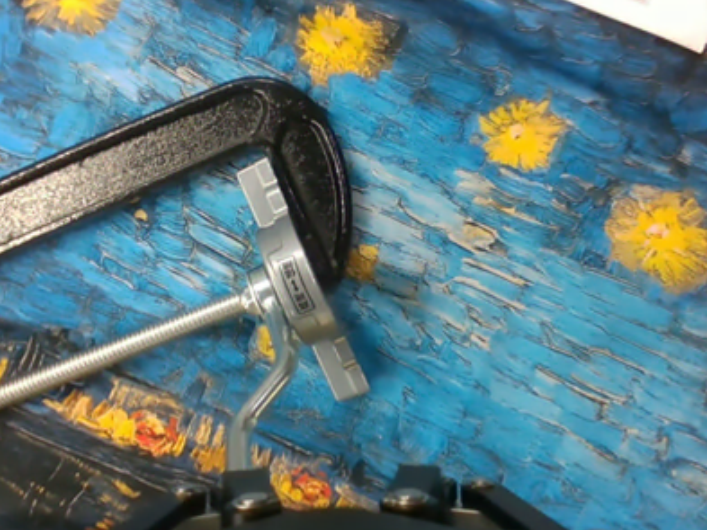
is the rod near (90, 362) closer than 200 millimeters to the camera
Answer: no
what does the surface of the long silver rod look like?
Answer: it's covered in fine screw threads.
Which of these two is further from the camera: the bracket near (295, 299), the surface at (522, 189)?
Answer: the surface at (522, 189)
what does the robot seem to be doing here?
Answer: it looks like the gripper is reaching for or handling a bent metal piece near a clamp.
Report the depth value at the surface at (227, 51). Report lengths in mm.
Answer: 496 millimeters
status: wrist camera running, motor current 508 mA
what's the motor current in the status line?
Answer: the motor current is 508 mA.
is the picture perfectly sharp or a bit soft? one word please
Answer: soft
